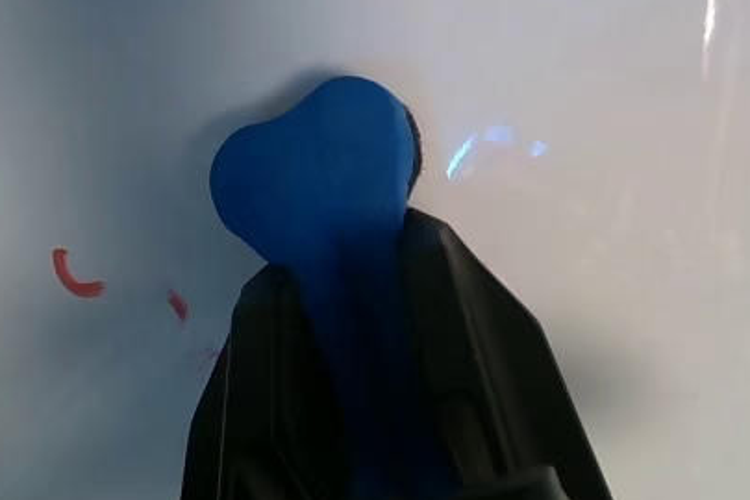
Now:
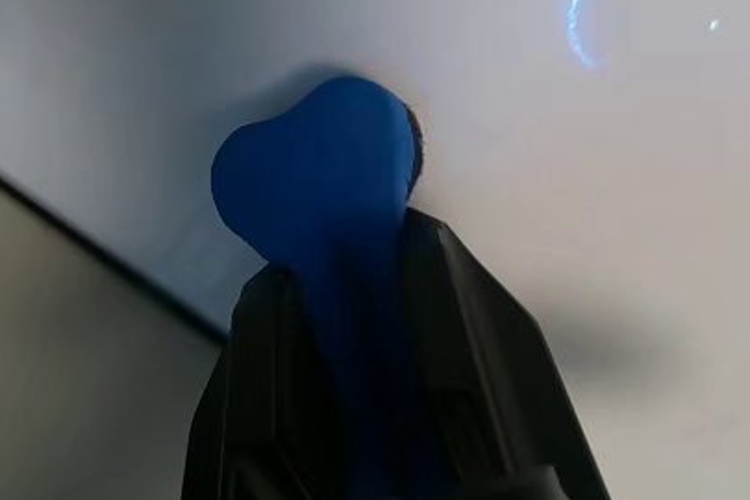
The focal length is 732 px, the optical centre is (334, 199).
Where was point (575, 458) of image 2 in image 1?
on the gripper
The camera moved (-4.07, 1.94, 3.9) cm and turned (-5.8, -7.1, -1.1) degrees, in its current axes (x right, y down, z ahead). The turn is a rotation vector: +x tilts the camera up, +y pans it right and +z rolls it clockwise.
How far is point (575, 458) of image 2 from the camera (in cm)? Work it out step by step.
Same point in image 1: it moves with the camera, so can't triangulate
Estimated depth ~ 8.2 cm
